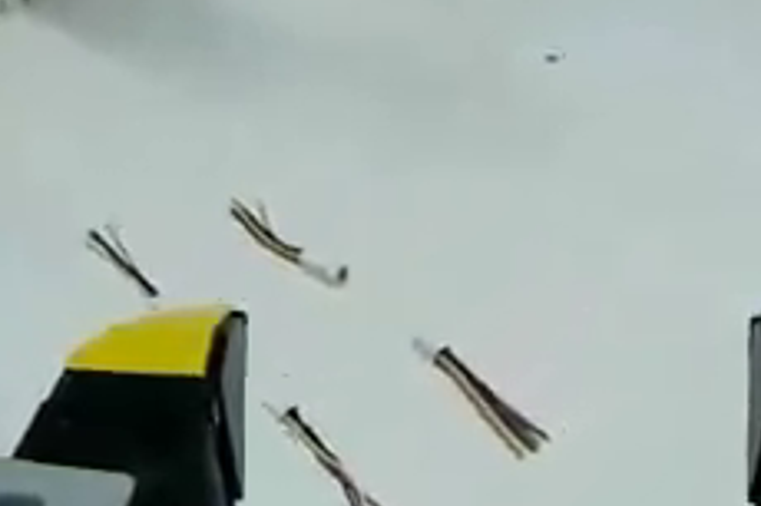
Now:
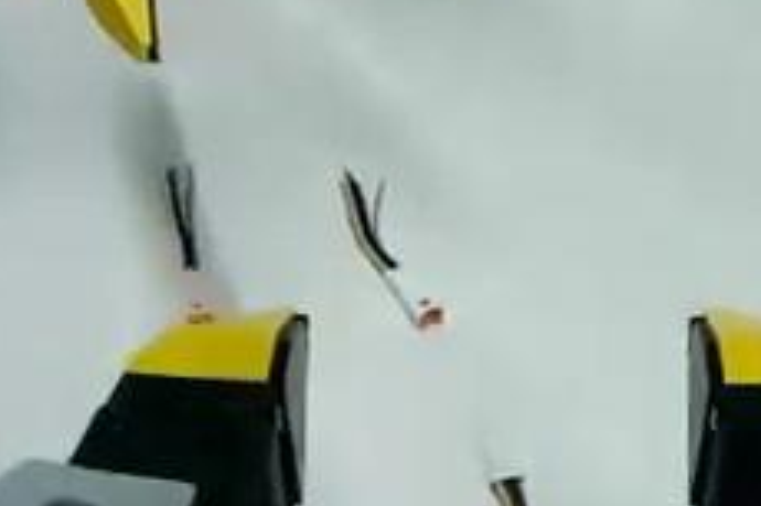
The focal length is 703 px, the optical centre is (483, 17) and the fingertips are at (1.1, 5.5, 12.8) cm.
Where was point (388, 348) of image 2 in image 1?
[321, 303]
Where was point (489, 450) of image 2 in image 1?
[420, 339]
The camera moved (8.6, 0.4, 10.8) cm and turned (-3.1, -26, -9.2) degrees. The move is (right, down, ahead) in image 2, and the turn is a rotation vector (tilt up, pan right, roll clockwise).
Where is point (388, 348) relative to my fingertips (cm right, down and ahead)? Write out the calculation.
Same point in image 1: (321, 303)
Lens distortion: noticeable, but triangulation still works here
Without the rotation = (321, 303) rotated by (3.1, 26, 9.2) degrees = (604, 253)
Parallax in x = 604 − 388 = 216 px
Pixels from centre = 604 − 483 = 121 px
Depth = (focal length × move right − pixels from centre × move ahead) / parallax = (703 × 8.6 − 121 × 10.8) / 216 = (6045.8 − 1306.8) / 216 = 4739 / 216 = 21.9 cm
Right of the camera ≈ -3.2 cm
Down from the camera ≈ 11.3 cm
From the fingertips = (right, down, depth) − fingertips = (-3.2, 11.3, 21.9) − (1.1, 5.5, 12.8) = (-4.3, 5.8, 9.1) cm
Between the fingers? no
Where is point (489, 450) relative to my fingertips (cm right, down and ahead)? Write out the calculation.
Same point in image 1: (420, 339)
Lens distortion: too large to triangulate
Estimated depth ≈ 19.4 cm
Right of the camera ≈ 0.2 cm
Down from the camera ≈ 13.8 cm
From the fingertips = (right, down, depth) − fingertips = (0.2, 13.8, 19.4) − (1.1, 5.5, 12.8) = (-0.9, 8.3, 6.6) cm
Between the fingers? no
